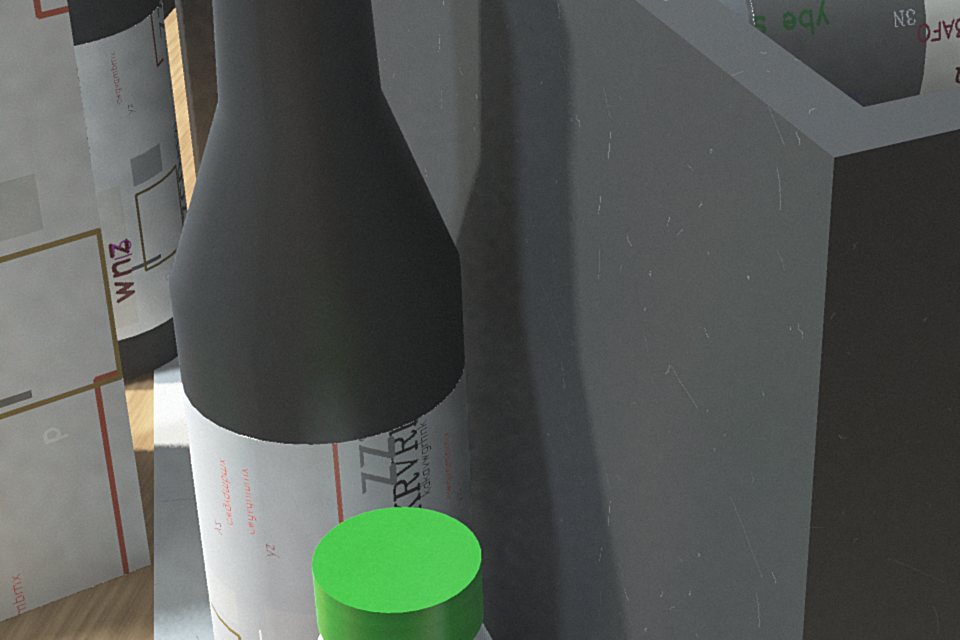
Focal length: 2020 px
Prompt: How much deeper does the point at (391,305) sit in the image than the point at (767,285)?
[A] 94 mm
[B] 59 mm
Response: [A] 94 mm

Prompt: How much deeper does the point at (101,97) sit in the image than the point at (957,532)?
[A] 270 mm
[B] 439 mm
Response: [A] 270 mm

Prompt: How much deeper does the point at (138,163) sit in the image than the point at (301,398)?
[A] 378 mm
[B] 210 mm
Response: [B] 210 mm

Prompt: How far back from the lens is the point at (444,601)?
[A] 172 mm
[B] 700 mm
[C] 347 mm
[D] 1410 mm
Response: [C] 347 mm

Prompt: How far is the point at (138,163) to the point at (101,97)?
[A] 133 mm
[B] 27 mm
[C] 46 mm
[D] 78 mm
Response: [B] 27 mm

